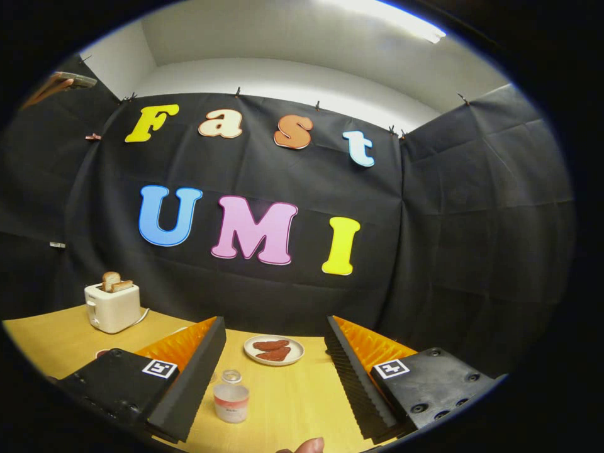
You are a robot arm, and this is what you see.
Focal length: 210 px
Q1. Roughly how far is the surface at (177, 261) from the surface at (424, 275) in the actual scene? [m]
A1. My estimate is 1.115 metres.

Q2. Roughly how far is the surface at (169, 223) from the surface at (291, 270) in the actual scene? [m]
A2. My estimate is 0.600 metres.

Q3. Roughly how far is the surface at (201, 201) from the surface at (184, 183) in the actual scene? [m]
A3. My estimate is 0.141 metres.

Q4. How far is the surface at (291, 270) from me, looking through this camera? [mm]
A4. 861 millimetres.

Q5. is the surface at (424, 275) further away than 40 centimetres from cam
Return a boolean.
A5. true

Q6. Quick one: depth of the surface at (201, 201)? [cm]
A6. 83.3 centimetres from the camera.

